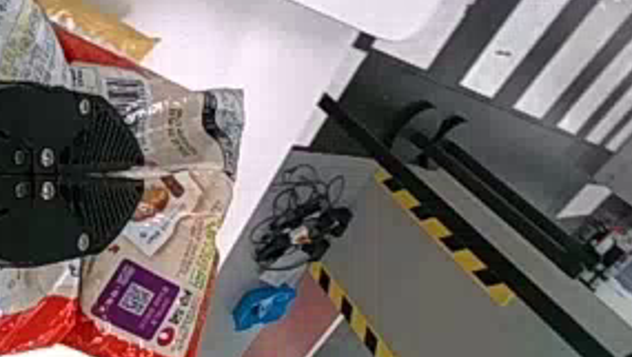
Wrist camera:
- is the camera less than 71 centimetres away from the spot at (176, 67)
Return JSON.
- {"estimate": true}
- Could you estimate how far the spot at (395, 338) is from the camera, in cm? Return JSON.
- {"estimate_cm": 218.3}
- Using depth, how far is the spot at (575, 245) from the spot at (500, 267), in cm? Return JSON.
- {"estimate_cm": 119.0}
